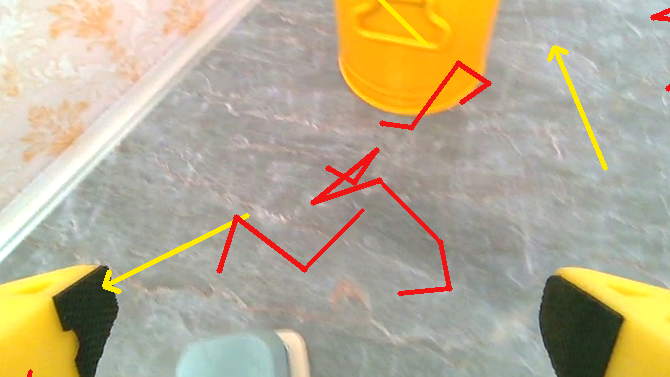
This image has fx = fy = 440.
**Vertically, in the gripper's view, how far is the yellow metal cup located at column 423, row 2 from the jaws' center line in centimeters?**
Up: 3.8 centimeters.

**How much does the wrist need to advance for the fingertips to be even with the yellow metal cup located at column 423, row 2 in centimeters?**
12.0 centimeters.

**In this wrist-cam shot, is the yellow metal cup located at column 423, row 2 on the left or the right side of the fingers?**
Right.

